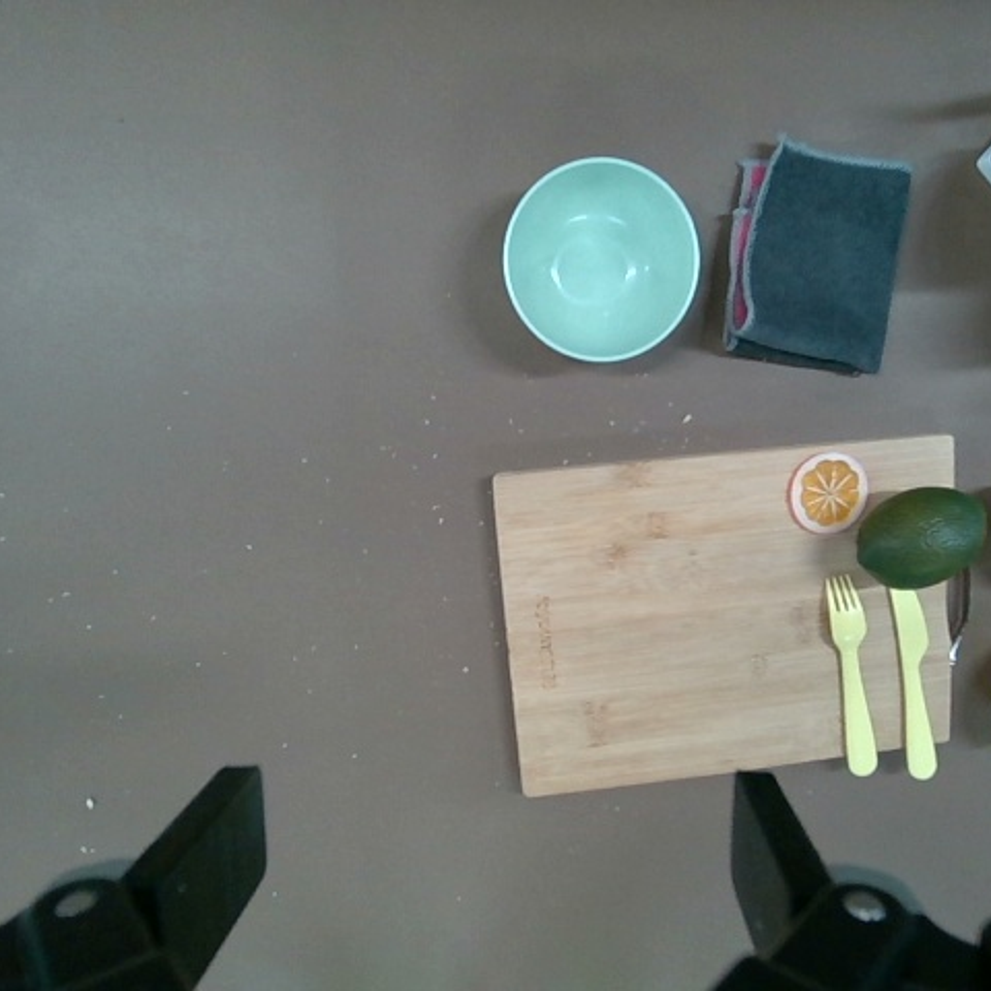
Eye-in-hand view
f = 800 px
Looking down from my wrist, is the wooden cutting board at x=669, y=649 off to my left? no
Where is the whole slice at x=826, y=494 relative to my fingertips, in my own frame? right: 20.2 cm; up: 1.7 cm; forward: 39.8 cm
